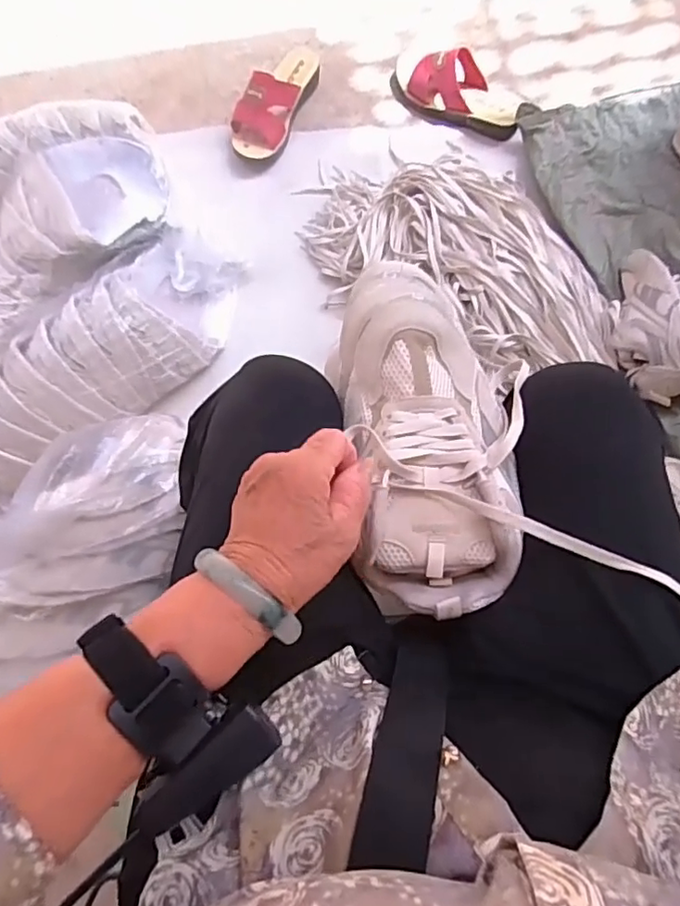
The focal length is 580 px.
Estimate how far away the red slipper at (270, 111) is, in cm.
95.5
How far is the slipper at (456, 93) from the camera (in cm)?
94.5
